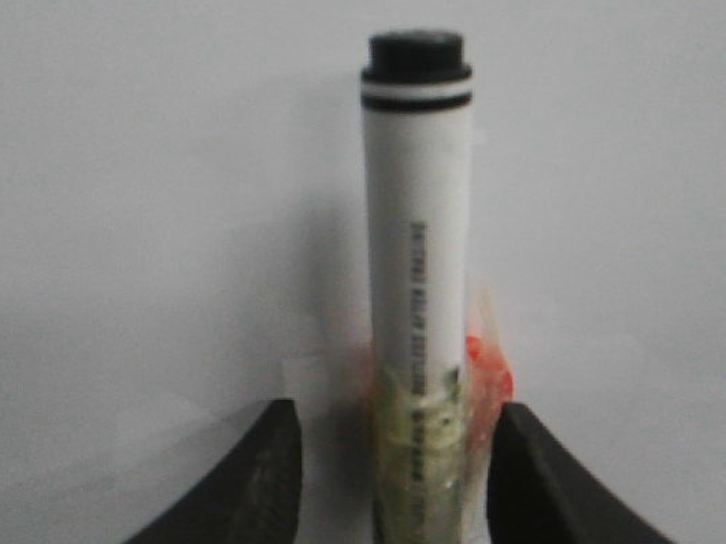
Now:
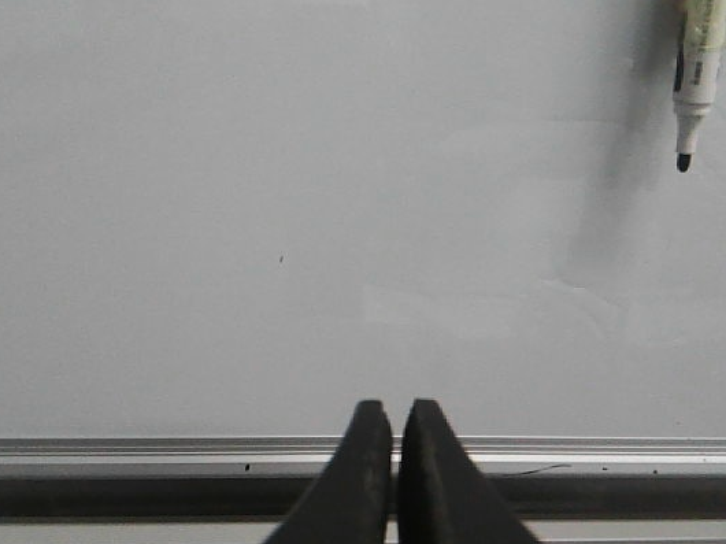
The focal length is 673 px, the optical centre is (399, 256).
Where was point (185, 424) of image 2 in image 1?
out of view
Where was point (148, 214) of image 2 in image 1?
out of view
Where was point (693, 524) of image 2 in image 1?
out of view
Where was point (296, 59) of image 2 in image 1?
out of view
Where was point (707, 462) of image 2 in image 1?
out of view
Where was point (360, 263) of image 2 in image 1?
out of view
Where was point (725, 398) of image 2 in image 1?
out of view
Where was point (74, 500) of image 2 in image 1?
out of view
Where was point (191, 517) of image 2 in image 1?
out of view
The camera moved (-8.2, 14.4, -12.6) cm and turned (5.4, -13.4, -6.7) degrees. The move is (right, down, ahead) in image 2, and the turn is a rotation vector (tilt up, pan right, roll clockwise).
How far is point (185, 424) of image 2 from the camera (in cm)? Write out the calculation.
In image 1: out of view, so can't triangulate
Estimated depth ≈ 30.2 cm
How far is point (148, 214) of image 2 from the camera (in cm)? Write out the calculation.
In image 1: out of view, so can't triangulate
Estimated depth ≈ 26.9 cm
